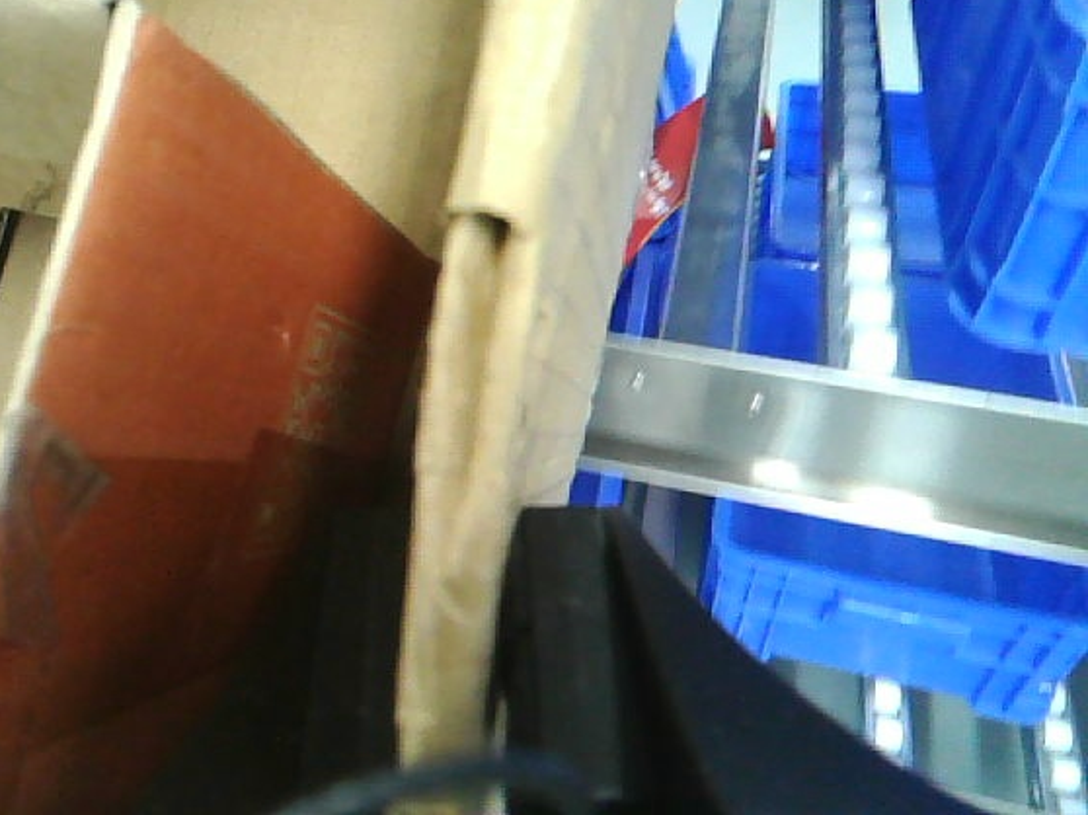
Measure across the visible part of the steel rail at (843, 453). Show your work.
Physical size ≈ 7.2 cm
Endpoints: (833, 520), (856, 377)
Size in pixels = sqrt((856 - 833)^2 + (520 - 377)^2) = 145 px
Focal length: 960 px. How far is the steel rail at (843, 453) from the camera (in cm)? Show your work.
Distance = focal length * physical size / size in pixels = 960 * 7.2 / 145 = 47.7 cm
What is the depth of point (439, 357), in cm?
8.3
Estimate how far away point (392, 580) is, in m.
0.090
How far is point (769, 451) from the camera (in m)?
0.480
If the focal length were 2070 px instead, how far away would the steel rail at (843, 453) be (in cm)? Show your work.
Distance = focal length * physical size / size in pixels = 2070 * 7.2 / 145 = 102.8 cm
